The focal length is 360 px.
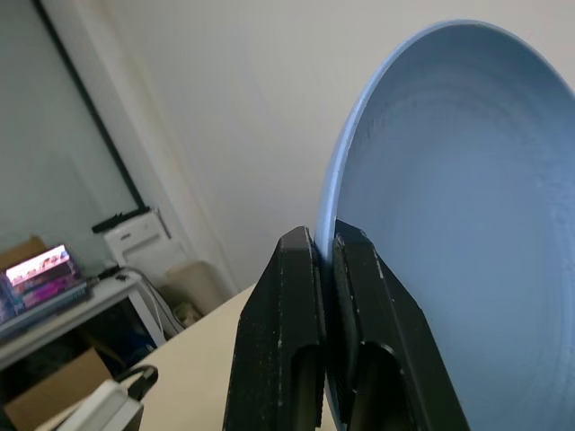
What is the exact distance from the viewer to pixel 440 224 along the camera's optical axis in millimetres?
139

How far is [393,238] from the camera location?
0.124 metres

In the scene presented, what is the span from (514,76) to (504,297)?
0.321 ft

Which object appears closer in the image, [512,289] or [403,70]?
[403,70]

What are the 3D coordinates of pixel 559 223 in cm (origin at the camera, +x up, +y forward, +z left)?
(-0.4, 17.5, -13.8)

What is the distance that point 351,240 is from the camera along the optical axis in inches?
3.06

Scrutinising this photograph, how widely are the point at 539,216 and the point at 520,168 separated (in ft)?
0.087

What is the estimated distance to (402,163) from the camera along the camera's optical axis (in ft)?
0.428

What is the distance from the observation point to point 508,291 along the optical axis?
0.157 metres

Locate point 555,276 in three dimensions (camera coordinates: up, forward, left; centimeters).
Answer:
(-2.9, 17.1, -13.3)

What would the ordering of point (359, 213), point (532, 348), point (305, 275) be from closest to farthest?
point (305, 275) → point (359, 213) → point (532, 348)

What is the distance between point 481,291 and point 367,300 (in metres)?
0.109

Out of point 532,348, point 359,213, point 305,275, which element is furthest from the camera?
point 532,348

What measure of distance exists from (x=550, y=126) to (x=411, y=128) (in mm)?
89

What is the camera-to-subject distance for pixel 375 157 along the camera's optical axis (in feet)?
0.399

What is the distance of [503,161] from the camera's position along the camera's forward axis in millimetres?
164

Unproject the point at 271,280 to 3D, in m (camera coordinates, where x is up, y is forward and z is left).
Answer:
(-0.013, 0.071, 0.002)

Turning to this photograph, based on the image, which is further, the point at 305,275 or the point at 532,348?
the point at 532,348

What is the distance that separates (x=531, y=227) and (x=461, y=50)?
9.3 centimetres

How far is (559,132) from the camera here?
0.169 meters

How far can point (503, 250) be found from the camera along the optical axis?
15.9cm

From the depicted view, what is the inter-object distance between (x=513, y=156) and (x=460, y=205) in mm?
47

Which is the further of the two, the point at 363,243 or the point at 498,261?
the point at 498,261
